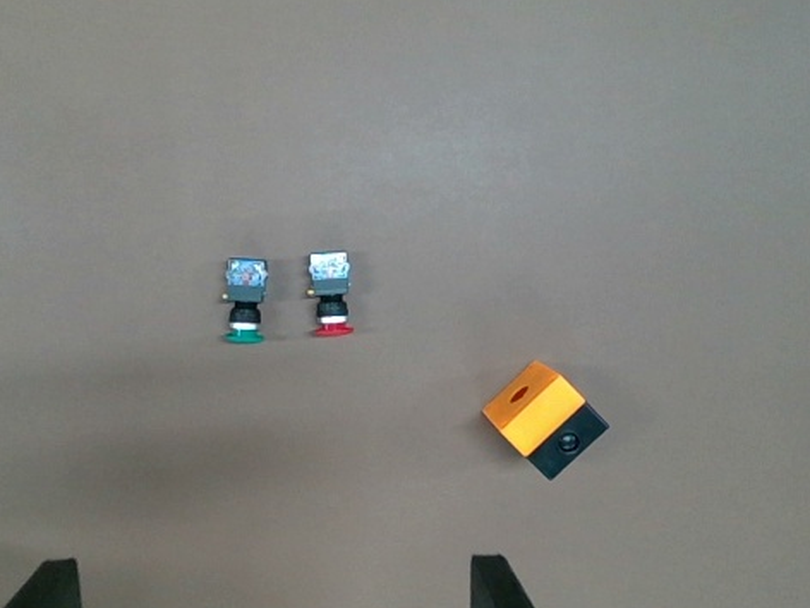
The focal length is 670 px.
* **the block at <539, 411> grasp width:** 8.7 centimetres
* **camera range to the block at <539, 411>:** 57.3 centimetres
